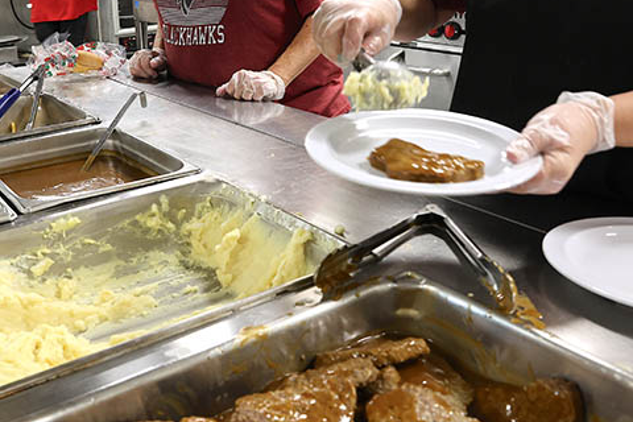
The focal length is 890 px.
Q: I need to know if the white ceramic plate at pixel (425, 132) is closer than 400 mm to the camera. Write 1 for yes and 0 for no.
A: 0
Q: the depth at the metal tongs at pixel (398, 236)? A rough figure will do.
A: 741 mm
Q: Quick one: the spot at pixel (558, 67) nearer the lens than the spot at pixel (346, 365)? Write 1 for yes and 0 for no.
A: 0
